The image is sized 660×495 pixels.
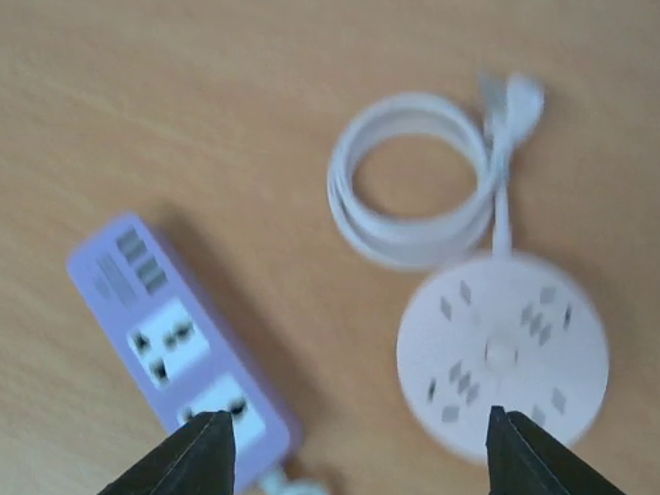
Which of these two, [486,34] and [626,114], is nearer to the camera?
[626,114]

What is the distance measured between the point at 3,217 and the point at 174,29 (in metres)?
0.170

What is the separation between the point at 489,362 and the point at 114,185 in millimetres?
252

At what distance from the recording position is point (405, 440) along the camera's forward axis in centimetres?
26.7

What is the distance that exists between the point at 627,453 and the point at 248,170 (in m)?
0.263

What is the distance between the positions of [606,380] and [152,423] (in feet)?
0.777

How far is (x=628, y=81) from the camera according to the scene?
31.1 centimetres

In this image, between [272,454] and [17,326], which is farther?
[17,326]

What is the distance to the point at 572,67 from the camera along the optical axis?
0.319 m

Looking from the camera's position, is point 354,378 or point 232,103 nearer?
point 354,378

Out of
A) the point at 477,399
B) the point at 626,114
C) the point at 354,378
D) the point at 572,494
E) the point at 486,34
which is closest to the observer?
the point at 572,494

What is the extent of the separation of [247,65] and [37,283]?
192 millimetres

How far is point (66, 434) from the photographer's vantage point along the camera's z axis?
0.962 feet

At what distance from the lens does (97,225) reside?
331mm

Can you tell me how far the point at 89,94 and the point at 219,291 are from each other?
0.175 meters

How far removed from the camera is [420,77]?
0.332 metres

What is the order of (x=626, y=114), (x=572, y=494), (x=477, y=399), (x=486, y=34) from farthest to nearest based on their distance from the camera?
(x=486, y=34) → (x=626, y=114) → (x=477, y=399) → (x=572, y=494)

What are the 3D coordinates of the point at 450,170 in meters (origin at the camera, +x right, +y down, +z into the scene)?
(0.073, -0.046, 0.309)

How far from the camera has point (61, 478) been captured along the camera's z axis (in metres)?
0.286

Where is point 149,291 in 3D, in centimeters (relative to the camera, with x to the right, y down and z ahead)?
(-9.5, 2.3, 28.0)

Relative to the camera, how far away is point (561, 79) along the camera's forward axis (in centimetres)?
31.8

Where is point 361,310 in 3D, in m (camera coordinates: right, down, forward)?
(0.018, 0.036, 0.291)

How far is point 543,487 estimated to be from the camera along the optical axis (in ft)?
0.211
